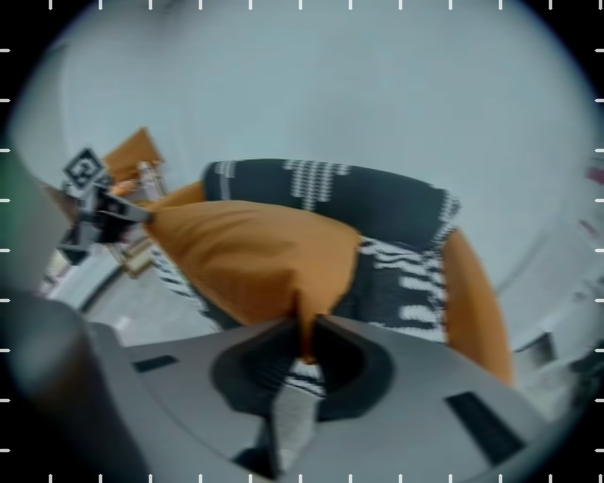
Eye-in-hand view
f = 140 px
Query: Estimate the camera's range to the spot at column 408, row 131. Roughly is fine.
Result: ~398 mm.
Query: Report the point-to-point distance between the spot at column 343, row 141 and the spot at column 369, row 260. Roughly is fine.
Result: ~512 mm.
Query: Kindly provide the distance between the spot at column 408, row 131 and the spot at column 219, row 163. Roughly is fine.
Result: ~1126 mm.
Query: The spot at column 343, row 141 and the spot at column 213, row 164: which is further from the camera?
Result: The spot at column 213, row 164.
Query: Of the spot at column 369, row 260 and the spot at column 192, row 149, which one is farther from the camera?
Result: The spot at column 192, row 149.
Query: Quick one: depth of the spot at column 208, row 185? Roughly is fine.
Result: ~938 mm.
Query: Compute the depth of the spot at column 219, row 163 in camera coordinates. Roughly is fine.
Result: ~862 mm.
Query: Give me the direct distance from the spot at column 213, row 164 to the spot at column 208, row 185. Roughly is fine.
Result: ~165 mm.
